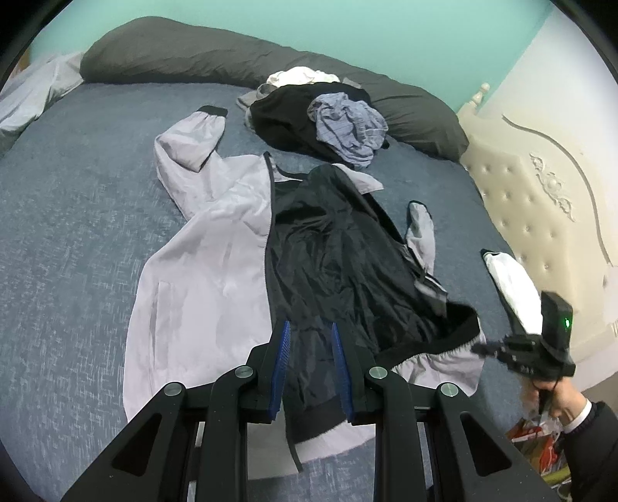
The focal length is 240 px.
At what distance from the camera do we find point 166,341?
236 millimetres

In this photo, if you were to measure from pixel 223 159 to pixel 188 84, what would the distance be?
0.523m

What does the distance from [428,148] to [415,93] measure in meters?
0.302

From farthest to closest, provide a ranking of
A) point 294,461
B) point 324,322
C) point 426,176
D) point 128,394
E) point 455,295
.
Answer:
point 426,176 > point 455,295 > point 324,322 > point 294,461 > point 128,394

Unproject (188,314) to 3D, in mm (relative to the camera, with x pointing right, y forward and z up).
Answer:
(-152, 266, -67)

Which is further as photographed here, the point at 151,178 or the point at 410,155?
the point at 410,155

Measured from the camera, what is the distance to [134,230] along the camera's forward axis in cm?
31.0

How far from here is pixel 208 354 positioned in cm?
25.1

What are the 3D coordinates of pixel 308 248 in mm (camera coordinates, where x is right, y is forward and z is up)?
(-4, 418, 22)

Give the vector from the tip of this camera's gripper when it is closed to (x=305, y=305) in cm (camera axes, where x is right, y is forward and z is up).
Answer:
(-0.8, 23.6, -3.4)

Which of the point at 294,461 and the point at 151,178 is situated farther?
the point at 151,178

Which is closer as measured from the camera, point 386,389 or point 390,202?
point 386,389

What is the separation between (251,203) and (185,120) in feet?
1.254

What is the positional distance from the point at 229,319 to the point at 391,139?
1.050 m

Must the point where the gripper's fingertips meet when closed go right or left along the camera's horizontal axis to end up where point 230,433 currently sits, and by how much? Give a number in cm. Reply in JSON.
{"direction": "left", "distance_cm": 2.2}

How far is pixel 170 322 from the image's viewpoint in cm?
24.9

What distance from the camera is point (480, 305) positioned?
0.574 meters

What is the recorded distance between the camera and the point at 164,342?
0.234 meters

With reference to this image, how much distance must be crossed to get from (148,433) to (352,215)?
0.483 meters

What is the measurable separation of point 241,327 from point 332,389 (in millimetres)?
165

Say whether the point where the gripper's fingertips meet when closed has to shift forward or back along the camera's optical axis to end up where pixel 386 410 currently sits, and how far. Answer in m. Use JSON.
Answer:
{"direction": "back", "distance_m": 0.072}

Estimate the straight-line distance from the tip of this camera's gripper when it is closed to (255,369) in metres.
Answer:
0.055

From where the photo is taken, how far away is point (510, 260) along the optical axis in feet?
2.277

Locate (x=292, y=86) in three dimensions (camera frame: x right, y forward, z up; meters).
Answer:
(-0.057, 0.592, 0.536)

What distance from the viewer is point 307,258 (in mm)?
408

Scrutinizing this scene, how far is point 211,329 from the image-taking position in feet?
0.881

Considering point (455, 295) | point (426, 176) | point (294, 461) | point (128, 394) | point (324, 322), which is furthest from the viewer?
point (426, 176)
